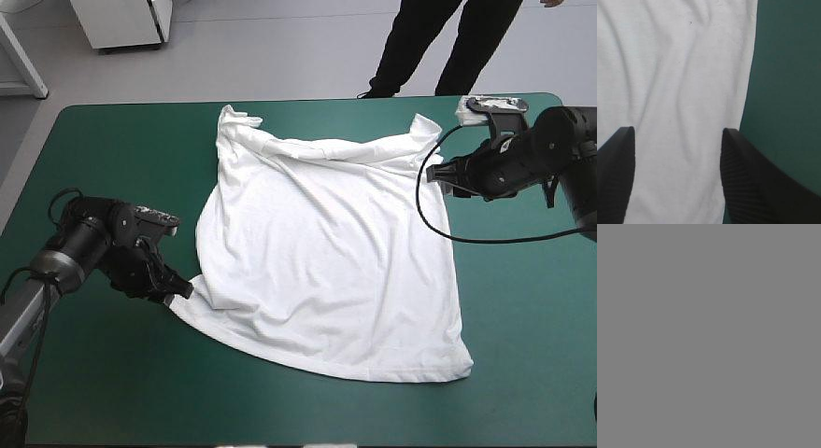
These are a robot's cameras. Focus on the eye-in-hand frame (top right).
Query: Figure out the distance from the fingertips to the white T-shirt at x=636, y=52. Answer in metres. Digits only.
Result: 0.246
